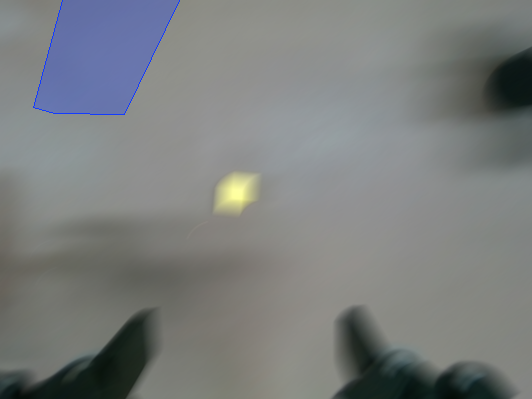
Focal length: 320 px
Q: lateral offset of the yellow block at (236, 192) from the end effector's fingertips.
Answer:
Just about 3.9 cm to the left.
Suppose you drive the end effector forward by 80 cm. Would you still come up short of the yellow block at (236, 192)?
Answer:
no
